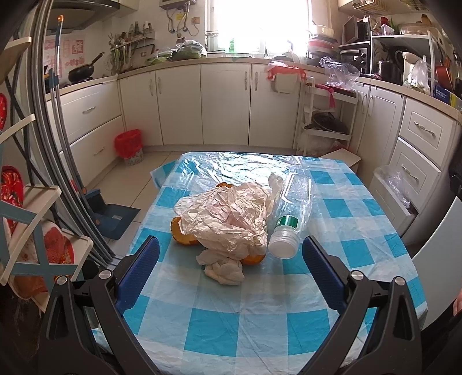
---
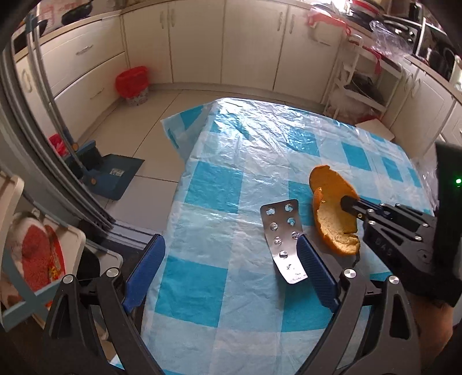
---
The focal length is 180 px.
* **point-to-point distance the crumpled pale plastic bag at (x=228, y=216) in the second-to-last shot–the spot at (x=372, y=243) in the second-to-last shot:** 26.5 cm.
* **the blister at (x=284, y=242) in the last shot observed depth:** 16.3 cm.
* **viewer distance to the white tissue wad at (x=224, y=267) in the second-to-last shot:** 20.5 cm.
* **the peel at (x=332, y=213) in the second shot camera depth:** 16.3 cm.
